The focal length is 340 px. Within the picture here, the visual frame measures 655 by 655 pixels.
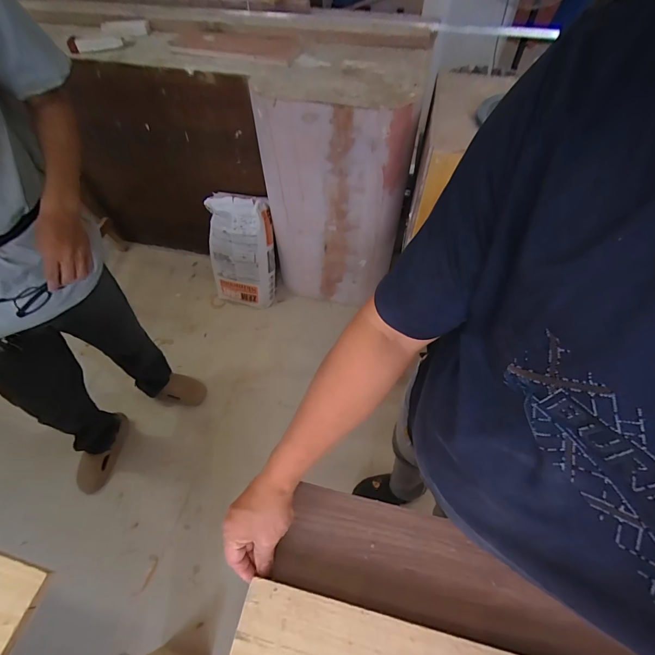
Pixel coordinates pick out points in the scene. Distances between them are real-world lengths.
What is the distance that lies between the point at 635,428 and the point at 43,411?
3.794ft

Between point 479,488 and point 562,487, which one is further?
point 479,488

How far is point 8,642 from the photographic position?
1.195 ft

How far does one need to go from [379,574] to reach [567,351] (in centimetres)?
36.1

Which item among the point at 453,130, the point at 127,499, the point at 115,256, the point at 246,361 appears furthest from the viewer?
the point at 115,256

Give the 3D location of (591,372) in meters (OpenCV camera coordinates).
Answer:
(0.151, 0.026, 0.194)

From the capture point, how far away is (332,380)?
1.231 ft

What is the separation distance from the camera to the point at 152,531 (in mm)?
1114

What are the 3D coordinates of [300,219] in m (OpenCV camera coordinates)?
(-0.106, -0.416, 1.313)

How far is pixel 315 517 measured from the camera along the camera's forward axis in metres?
0.439

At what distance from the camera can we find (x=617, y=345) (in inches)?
7.04

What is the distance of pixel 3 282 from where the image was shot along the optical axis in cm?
62.0

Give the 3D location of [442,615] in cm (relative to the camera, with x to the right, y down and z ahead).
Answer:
(13.1, 33.0, 39.1)

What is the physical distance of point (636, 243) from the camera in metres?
0.160

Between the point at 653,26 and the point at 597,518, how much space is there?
0.903 feet

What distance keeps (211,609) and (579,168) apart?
4.368 ft

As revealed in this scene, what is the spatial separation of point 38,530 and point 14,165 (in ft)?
3.595

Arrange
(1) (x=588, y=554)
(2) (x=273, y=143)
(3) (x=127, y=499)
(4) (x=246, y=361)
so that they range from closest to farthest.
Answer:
1. (1) (x=588, y=554)
2. (2) (x=273, y=143)
3. (3) (x=127, y=499)
4. (4) (x=246, y=361)

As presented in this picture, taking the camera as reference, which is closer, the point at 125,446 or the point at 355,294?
the point at 125,446

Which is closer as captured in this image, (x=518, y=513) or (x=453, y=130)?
(x=518, y=513)

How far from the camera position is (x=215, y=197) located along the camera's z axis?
1401 mm

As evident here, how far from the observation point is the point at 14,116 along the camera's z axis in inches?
25.26

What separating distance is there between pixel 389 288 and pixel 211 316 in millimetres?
1372
